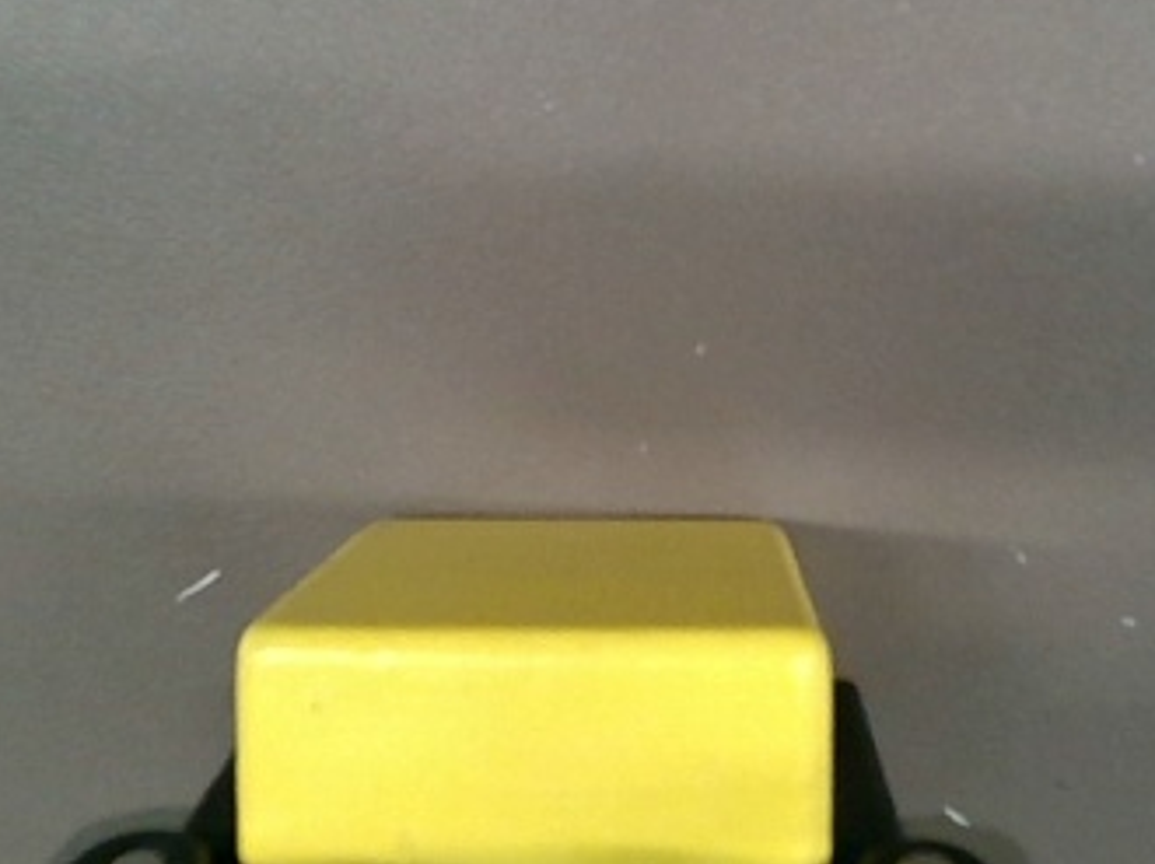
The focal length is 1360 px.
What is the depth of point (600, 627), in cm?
11.5
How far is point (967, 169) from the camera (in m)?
0.15
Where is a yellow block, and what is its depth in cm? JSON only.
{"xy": [537, 743], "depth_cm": 11.3}
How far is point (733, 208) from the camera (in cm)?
15.6
